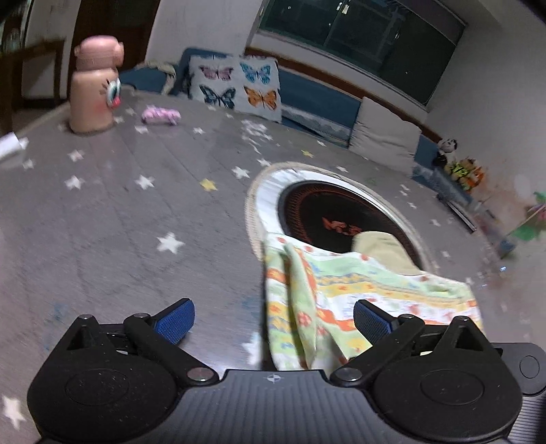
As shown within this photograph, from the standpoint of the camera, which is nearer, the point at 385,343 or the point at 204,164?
the point at 385,343

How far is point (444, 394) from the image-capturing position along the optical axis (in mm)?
43

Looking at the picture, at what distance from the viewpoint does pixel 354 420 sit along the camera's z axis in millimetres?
43

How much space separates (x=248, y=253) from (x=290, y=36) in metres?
2.681

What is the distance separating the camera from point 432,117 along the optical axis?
2.245 m

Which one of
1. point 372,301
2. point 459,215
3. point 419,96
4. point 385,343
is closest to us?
point 385,343

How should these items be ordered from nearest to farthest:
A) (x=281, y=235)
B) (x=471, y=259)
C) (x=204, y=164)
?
1. (x=281, y=235)
2. (x=204, y=164)
3. (x=471, y=259)

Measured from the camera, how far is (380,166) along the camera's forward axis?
0.606 metres

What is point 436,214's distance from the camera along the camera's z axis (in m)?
0.526

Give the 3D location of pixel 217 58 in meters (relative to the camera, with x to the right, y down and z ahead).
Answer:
(-0.383, -1.187, 1.321)

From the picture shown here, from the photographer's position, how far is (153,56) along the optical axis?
1.440 m

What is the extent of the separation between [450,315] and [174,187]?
1.186ft

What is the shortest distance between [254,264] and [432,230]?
1.334 ft

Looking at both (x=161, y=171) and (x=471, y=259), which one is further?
(x=471, y=259)

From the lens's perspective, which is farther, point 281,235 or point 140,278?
point 281,235

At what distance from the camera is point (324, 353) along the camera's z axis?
160 millimetres

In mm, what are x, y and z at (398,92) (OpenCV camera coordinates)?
(1337, -1607, 2177)

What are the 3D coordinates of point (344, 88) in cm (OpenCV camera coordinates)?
(59.8, -130.3, 185.4)

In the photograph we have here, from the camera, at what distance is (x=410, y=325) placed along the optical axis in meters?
0.086

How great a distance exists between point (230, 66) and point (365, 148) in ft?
3.678

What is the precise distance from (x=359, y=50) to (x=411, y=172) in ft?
4.838

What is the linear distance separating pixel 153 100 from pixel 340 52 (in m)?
2.467

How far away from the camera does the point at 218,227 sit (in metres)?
0.245
